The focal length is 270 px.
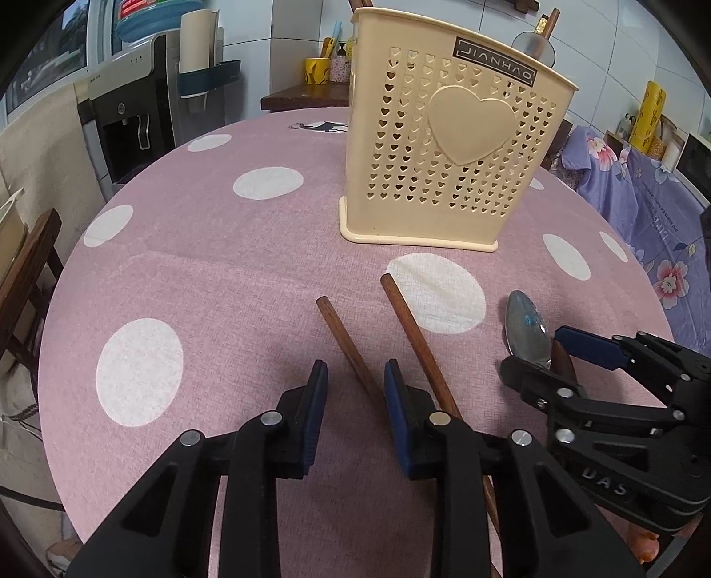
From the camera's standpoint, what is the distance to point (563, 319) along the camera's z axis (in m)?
0.169

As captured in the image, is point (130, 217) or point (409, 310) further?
point (130, 217)

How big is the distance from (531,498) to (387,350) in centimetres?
10.6

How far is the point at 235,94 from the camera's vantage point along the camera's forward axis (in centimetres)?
59.1

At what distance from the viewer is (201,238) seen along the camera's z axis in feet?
0.600

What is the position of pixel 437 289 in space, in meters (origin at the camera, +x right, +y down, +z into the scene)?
(0.053, -0.006, 0.173)

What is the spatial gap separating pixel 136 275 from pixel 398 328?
0.192 metres

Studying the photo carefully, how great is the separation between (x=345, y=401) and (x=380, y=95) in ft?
0.504

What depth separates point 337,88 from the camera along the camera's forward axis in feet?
2.162

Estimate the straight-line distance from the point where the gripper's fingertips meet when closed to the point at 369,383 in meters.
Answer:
0.010

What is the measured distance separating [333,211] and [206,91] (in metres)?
0.568

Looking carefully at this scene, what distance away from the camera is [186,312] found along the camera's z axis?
0.467 feet

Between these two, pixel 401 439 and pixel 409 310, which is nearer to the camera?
pixel 401 439

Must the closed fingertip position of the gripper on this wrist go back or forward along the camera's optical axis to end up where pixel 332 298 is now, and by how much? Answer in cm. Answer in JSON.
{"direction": "forward", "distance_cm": 2.9}

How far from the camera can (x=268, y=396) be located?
120 mm

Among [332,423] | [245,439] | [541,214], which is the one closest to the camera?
[245,439]

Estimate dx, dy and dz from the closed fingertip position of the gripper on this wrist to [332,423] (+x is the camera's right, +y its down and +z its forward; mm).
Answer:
(-11, 23, -15)

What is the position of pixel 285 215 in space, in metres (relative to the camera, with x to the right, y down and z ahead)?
(-0.056, -0.066, 0.206)

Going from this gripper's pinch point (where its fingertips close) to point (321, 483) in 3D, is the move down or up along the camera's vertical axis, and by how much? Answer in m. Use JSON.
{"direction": "down", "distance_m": 0.045}

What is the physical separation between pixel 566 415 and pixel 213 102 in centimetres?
92.1

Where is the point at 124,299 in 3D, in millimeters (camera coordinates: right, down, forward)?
(-164, 1, 141)

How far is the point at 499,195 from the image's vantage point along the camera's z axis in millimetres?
166

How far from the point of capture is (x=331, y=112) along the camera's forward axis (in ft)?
1.421

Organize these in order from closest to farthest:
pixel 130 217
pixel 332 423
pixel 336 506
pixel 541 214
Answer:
pixel 336 506 < pixel 332 423 < pixel 130 217 < pixel 541 214

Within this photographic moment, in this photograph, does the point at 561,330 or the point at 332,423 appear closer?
the point at 332,423

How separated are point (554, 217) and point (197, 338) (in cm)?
39.9

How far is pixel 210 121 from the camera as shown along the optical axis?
1.931 feet
